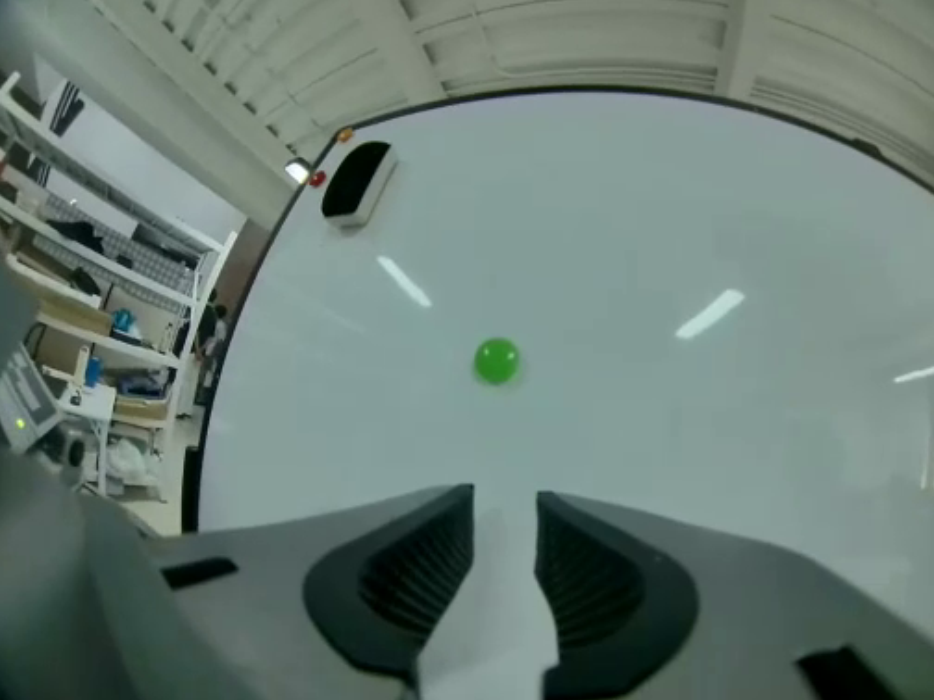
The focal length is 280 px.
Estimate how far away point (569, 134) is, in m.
0.255
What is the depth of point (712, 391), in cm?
16.0
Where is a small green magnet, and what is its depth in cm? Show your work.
Location: (497, 362)
Edge pixels: (497, 337), (497, 384)
Size in pixels = 384 - 337 = 47 px
True size: about 3.3 cm
Depth = focal length * true size / size in pixels = 280 * 3.3 / 47 = 19.7 cm
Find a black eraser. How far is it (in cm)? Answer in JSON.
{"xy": [358, 180], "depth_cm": 26.7}
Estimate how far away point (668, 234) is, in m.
0.198
